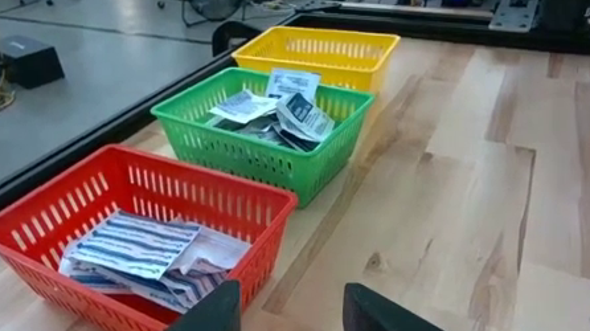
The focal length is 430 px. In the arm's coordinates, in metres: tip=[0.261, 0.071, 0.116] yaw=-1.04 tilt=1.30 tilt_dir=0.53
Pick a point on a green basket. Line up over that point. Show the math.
Green basket: at (236, 154)
Where the gripper would land: below the picture
Offset right in the picture ≈ -0.027 m
Offset up in the picture ≈ 0.221 m
Picture right, in the arm's axes = (cos(yaw), sin(yaw)) = (cos(-1.04), sin(-1.04)) = (0.506, -0.862)
Picture up, in the arm's axes = (-sin(yaw), cos(yaw)) = (0.862, 0.506)
Move = offset right · picture right + offset up · picture up = -0.027 · (0.506, -0.862) + 0.221 · (0.862, 0.506) = (0.177, 0.135) m
Goal = tip + move = (0.261, 0.071) + (0.177, 0.135) = (0.438, 0.206) m
Length of the move = √(0.177² + 0.135²) = 0.223 m
Lined up before moving (within 0.02 m)? 0.223 ≥ 0.02, so no
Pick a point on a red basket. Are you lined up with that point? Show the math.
Red basket: at (125, 179)
Where the gripper would land: below the picture
Offset right in the picture ≈ -0.107 m
Offset up in the picture ≈ 0.194 m
Picture right, in the arm's axes = (cos(yaw), sin(yaw)) = (cos(-1.04), sin(-1.04)) = (0.506, -0.862)
Picture up, in the arm's axes = (-sin(yaw), cos(yaw)) = (0.862, 0.506)
Move = offset right · picture right + offset up · picture up = -0.107 · (0.506, -0.862) + 0.194 · (0.862, 0.506) = (0.113, 0.190) m
Goal = tip + move = (0.261, 0.071) + (0.113, 0.190) = (0.374, 0.261) m
Length of the move = √(0.113² + 0.190²) = 0.221 m
Lined up (within 0.02 m)? 0.221 ≥ 0.02, so no
